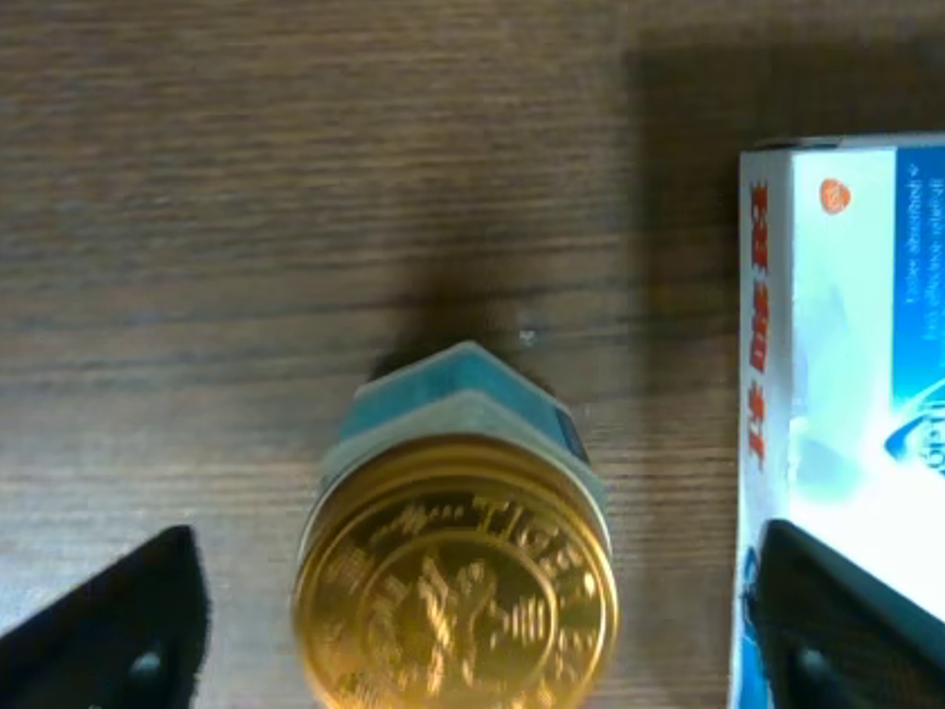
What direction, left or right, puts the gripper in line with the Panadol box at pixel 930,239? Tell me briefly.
Right, judging by the image.

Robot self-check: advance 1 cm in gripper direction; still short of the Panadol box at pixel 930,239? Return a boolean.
True

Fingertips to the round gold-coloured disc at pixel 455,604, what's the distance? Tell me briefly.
That's about 1 cm.

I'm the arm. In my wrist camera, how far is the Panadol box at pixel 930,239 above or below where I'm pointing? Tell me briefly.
Nudge it 3 cm up.

